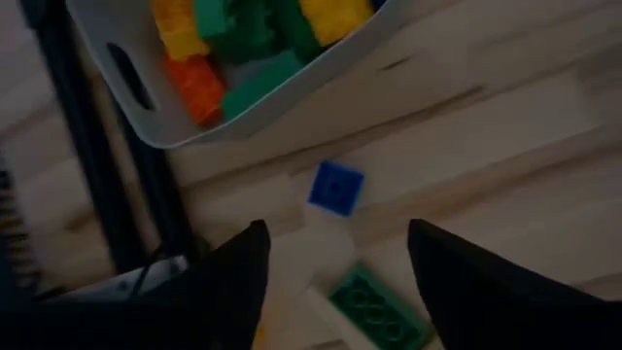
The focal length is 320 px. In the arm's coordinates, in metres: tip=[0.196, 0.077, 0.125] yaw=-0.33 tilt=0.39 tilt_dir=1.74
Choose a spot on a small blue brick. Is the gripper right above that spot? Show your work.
Small blue brick: at (334, 187)
Going straight down, the gripper lands at: (359, 203)
Offset right in the image ≈ -0.017 m
Offset up in the image ≈ 0.011 m
Image right, in the arm's axes = (cos(yaw), sin(yaw)) = (cos(-0.33), sin(-0.33)) = (0.946, -0.324)
Image up, in the arm's axes = (-sin(yaw), cos(yaw)) = (0.324, 0.946)
Move = offset right * image right + offset up * image up = -0.017 * (0.946, -0.324) + 0.011 * (0.324, 0.946) = (-0.013, 0.016) m
New position = tip + move = (0.196, 0.077) + (-0.013, 0.016) = (0.183, 0.093) m
Length of the move = sqrt((-0.013)^2 + 0.016^2) = 0.021 m
Lined up (within 0.02 m)? 0.021 >= 0.02, so no
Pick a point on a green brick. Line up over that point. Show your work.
Green brick: at (375, 306)
Going straight down, the gripper lands at: (359, 203)
Offset right in the image ≈ 0.011 m
Offset up in the image ≈ -0.073 m
Image right, in the arm's axes = (cos(yaw), sin(yaw)) = (cos(-0.33), sin(-0.33)) = (0.946, -0.324)
Image up, in the arm's axes = (-sin(yaw), cos(yaw)) = (0.324, 0.946)
Move = offset right * image right + offset up * image up = 0.011 * (0.946, -0.324) + (-0.073) * (0.324, 0.946) = (-0.013, -0.073) m
New position = tip + move = (0.196, 0.077) + (-0.013, -0.073) = (0.183, 0.004) m
Length of the move = sqrt((-0.013)^2 + (-0.073)^2) = 0.074 m
Lined up before moving (within 0.02 m)? 0.074 >= 0.02, so no
